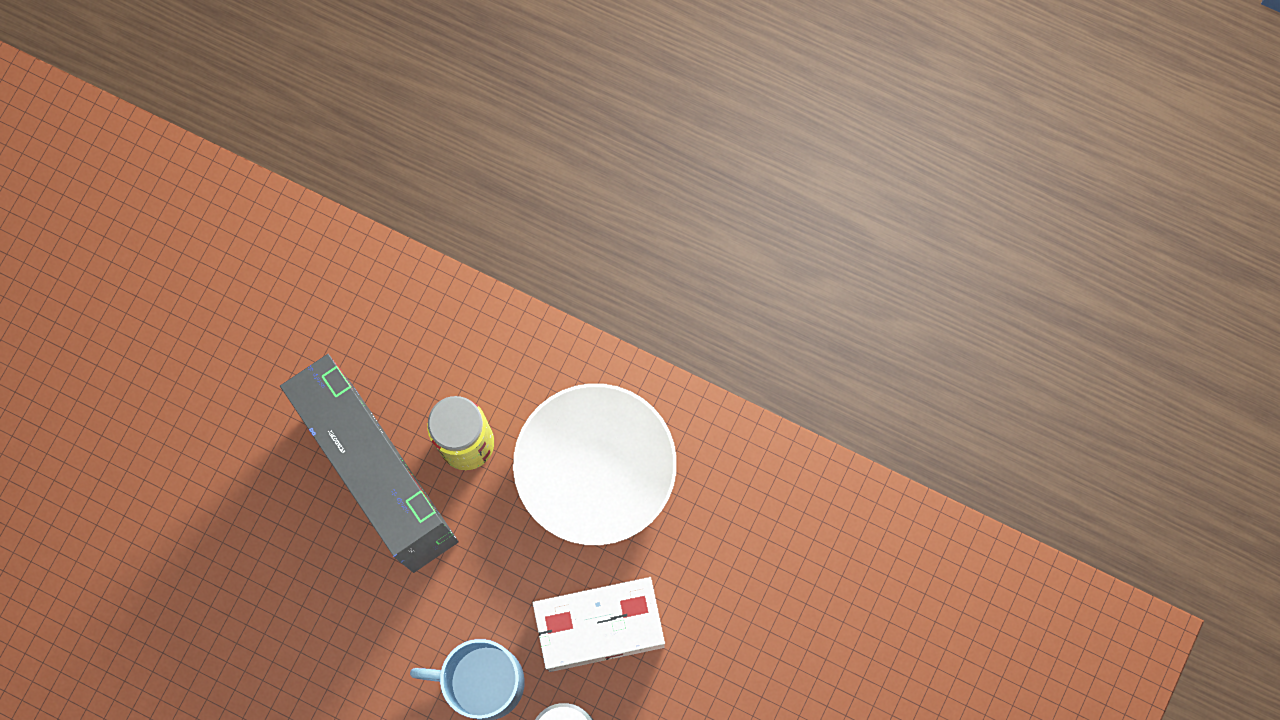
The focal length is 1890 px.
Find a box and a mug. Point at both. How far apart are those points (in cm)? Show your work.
Box: pixel (598, 625), depth ≈ 196.4 cm
Mug: pixel (479, 679), depth ≈ 201.7 cm
Offset across the image ≈ 14.3 cm
Depth offset = 201.7 - 196.4 = 5.3 cm
Total distance = √(offset across the image² + depth offset²) = √(14.3² + 5.3²) = 15.3 cm
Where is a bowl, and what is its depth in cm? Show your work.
Location: (594, 464)
Opposite edges: (514, 464), (675, 464)
Size in pixels = 675 - 514 = 161 px
Physical size ≈ 17.3 cm
Depth = focal length × physical size / size in pixels = 1890 × 17.3 / 161 = 203.1 cm
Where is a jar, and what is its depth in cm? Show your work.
Location: (460, 433)
Opposite edges: (435, 445), (486, 420)
Size in pixels = √((486 - 435)² + (445 - 420)²) = 57 px
Physical size ≈ 5.8 cm
Depth = focal length × physical size / size in pixels = 1890 × 5.8 / 57 = 192.3 cm
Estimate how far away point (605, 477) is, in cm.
206.2
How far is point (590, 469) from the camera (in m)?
2.064
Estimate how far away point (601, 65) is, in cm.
295.8
